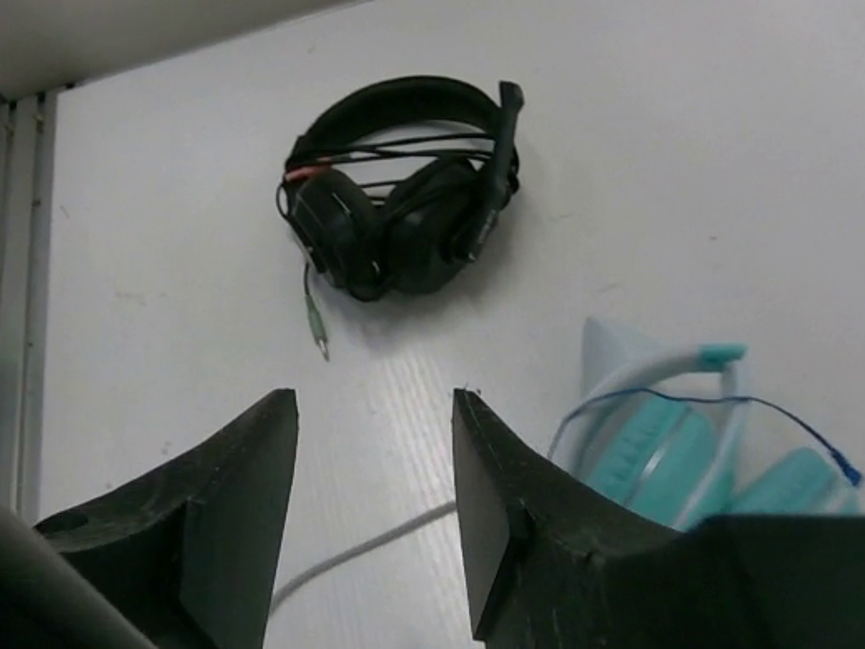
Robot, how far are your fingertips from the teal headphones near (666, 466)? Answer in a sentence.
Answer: The distance separating the teal headphones near (666, 466) from the fingertips is 18.4 cm.
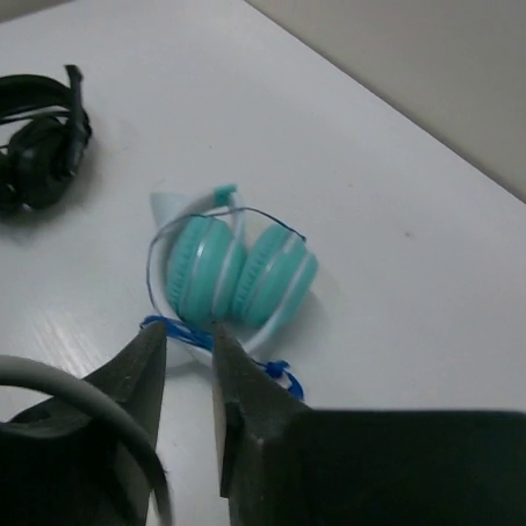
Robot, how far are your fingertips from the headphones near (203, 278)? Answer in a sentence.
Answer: The distance separating the headphones near (203, 278) from the fingertips is 19.9 cm.
